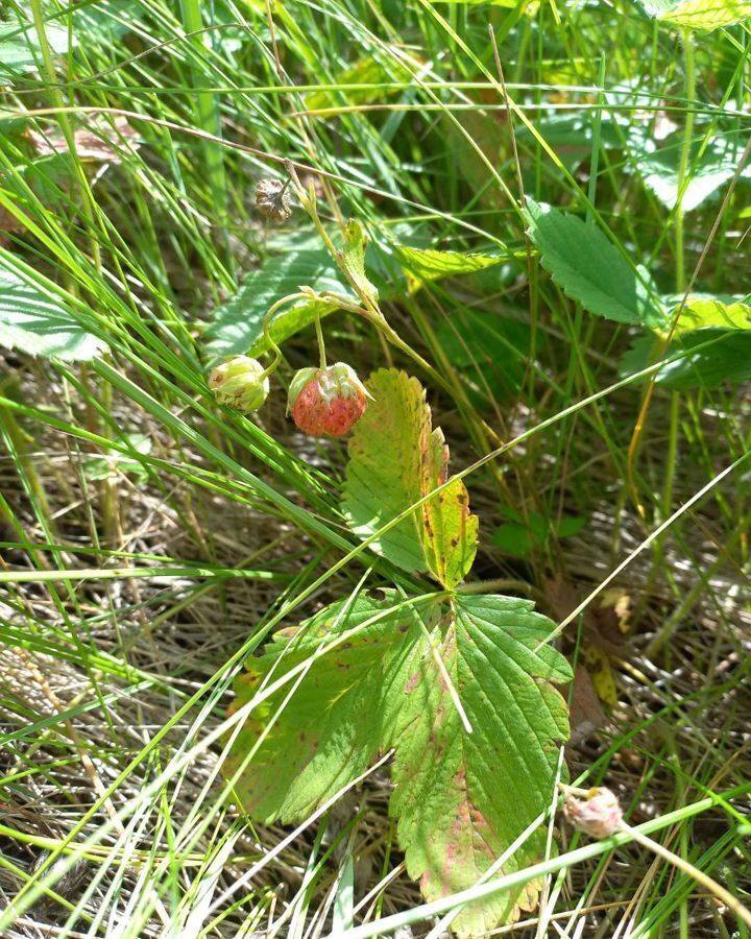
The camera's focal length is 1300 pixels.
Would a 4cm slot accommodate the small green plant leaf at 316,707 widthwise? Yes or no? yes
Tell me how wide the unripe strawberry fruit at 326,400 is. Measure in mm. I'd put it at 13mm.
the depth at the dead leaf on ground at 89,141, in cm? 24cm or so.
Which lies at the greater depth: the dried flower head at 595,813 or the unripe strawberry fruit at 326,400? The unripe strawberry fruit, by depth.
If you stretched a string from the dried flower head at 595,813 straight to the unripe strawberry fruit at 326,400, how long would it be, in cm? Around 7cm, point to point.
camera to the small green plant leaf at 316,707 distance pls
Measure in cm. Estimated at 21cm.
